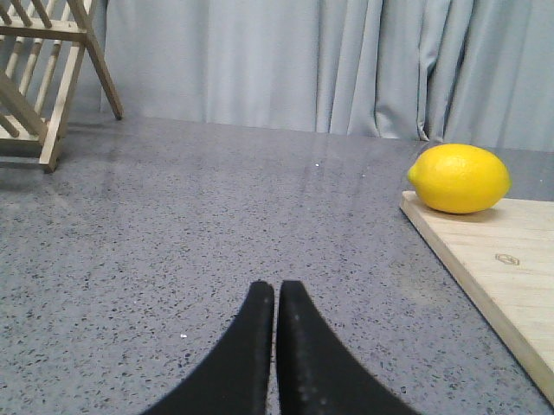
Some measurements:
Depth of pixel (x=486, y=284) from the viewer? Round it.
Approximately 29 cm.

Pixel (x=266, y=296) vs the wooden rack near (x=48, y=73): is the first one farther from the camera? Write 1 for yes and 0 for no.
0

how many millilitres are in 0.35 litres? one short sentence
0.35 litres is 350 millilitres.

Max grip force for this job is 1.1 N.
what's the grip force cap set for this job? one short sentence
The grip force is capped at 1.1 N.

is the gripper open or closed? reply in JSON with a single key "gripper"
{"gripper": "closed"}

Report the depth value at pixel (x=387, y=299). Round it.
It's 30 cm away.

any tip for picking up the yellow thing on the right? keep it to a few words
grip gently around its middle

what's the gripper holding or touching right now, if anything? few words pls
nothing visible

